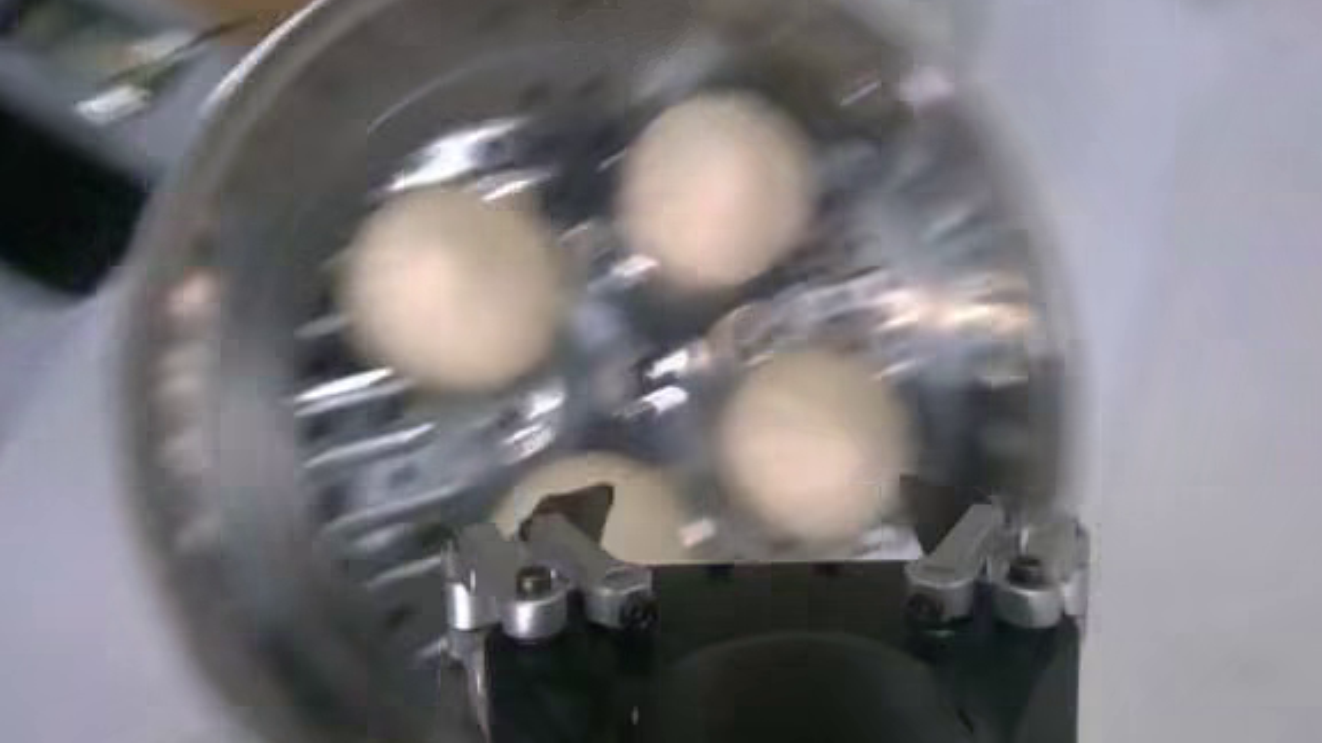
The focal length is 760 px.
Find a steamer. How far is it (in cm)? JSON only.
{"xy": [210, 290], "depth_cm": 23.2}
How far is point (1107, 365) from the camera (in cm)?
56.0
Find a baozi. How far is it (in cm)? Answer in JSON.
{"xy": [717, 186], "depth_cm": 29.5}
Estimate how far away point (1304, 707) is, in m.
0.54
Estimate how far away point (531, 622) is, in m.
0.14
